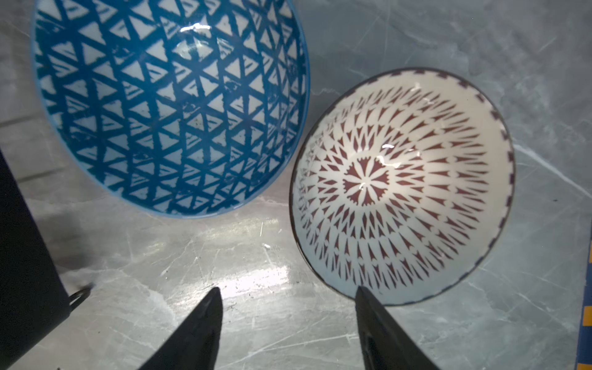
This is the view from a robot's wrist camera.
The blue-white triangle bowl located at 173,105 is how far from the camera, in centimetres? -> The depth is 13.3 centimetres.
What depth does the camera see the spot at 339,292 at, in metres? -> The spot at 339,292 sits about 0.111 metres away.
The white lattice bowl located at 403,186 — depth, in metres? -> It's 0.147 metres away.
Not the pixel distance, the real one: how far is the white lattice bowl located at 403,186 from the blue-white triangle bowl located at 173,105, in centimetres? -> Just about 16.4 centimetres.
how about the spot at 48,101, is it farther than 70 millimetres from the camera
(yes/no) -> Yes.
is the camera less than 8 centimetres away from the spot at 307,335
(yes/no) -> No.
